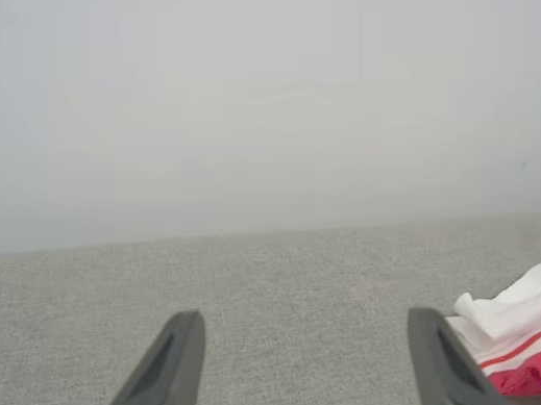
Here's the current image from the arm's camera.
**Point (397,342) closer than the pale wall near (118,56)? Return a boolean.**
true

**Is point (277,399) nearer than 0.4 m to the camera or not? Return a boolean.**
true

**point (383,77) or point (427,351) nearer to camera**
point (427,351)

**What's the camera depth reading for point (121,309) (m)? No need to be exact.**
0.30 m

